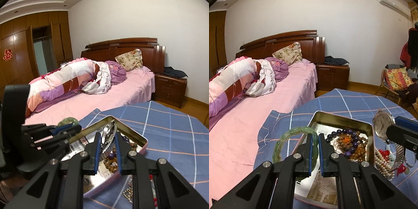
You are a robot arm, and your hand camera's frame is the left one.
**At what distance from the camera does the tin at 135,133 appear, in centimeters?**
24 cm

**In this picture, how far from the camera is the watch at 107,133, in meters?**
0.12 m

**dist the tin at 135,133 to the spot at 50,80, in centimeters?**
86 cm

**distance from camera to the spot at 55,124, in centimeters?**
59 cm

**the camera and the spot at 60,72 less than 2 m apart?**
Yes

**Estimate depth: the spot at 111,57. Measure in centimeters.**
182 cm

